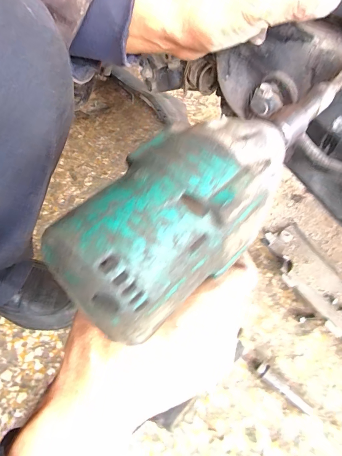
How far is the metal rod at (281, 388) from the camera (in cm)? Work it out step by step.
Edge pixels: (257, 362), (311, 415)
Real size ≈ 9.9 cm
Size in the image = √((311 − 257)² + (415 − 362)²) = 76 px
Focal length ≈ 290 px
Distance = focal length × real size ÷ size in the image = 290 × 9.9 ÷ 76 = 37.8 cm
